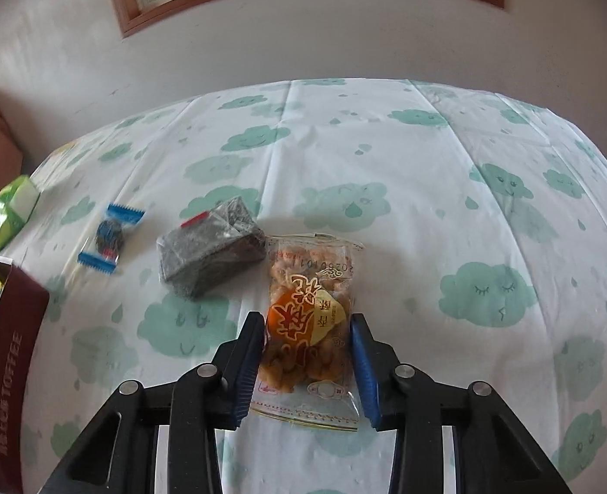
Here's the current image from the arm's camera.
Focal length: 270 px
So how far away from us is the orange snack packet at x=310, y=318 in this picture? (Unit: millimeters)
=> 108 mm
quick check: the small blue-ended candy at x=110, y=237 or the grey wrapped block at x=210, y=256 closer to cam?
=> The grey wrapped block
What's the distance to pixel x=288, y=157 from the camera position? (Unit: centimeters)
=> 22.0 cm
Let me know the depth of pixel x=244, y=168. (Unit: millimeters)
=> 218 mm
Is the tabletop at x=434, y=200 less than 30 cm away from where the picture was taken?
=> Yes
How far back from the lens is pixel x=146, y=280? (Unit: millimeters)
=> 160 mm
